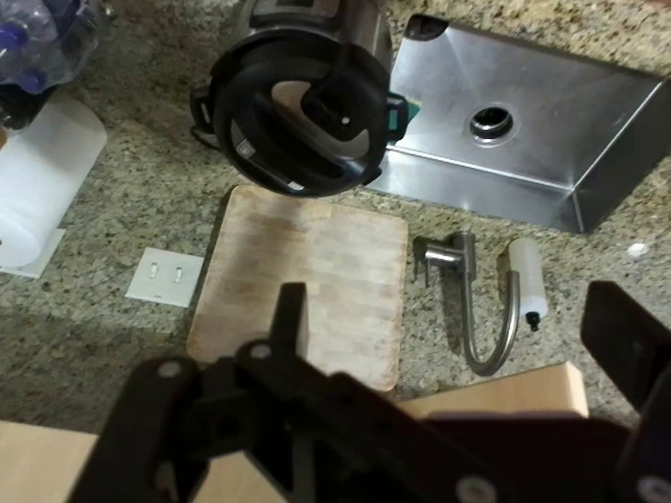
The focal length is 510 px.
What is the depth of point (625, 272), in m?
1.198
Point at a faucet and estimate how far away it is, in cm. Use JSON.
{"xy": [450, 256], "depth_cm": 110.5}
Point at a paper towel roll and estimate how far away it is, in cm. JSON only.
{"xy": [0, 208], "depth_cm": 77.6}
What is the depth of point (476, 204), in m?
1.124
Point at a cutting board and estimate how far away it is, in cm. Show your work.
Location: (319, 243)
Edges: (207, 270), (401, 302)
Span in pixels = √((401 − 207)² + (302 − 270)²) = 197 px
Actual span ≈ 38.0 cm
Distance = focal length × actual span ÷ span in pixels = 510 × 38.0 ÷ 197 = 98.4 cm
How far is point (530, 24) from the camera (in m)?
0.744
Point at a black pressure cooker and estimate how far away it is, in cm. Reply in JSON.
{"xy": [301, 112], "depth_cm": 60.1}
